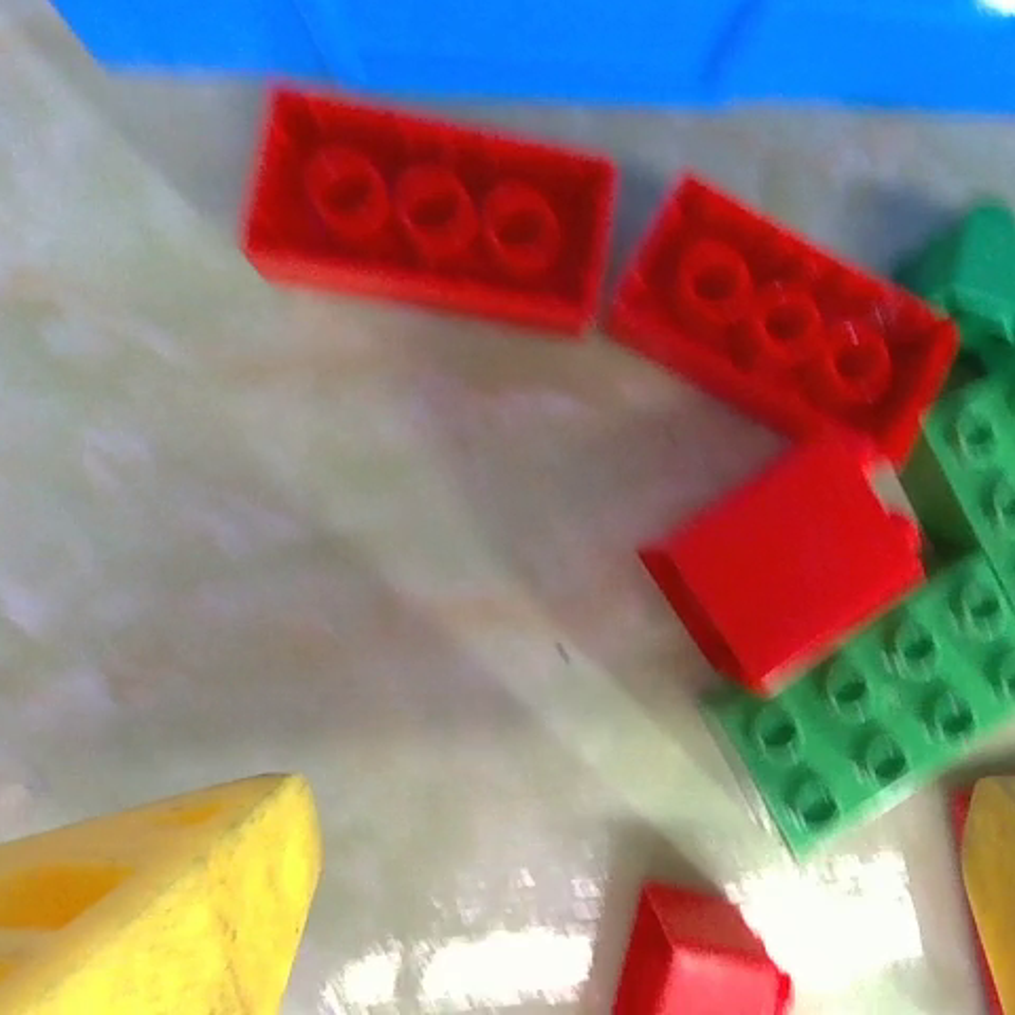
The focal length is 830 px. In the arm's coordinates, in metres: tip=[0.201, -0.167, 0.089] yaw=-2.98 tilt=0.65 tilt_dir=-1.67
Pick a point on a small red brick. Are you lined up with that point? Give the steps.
Small red brick: pixel (698, 963)
Spot straight below the gripper: (569, 694)
Offset right in the picture ≈ 0.020 m
Offset up in the picture ≈ -0.042 m
Picture right, in the arm's axes = (cos(yaw), sin(yaw)) = (cos(-2.98), sin(-2.98)) = (-0.987, -0.161)
Picture up, in the arm's axes = (-sin(yaw), cos(yaw)) = (0.161, -0.987)
Move = offset right * picture right + offset up * picture up = 0.020 * (-0.987, -0.161) + (-0.042) * (0.161, -0.987) = (-0.027, 0.038) m
New position = tip + move = (0.201, -0.167) + (-0.027, 0.038) = (0.174, -0.129) m
Length of the move = sqrt((-0.027)^2 + 0.038^2) = 0.047 m
Lined up (within 0.02 m)? 0.047 >= 0.02, so no
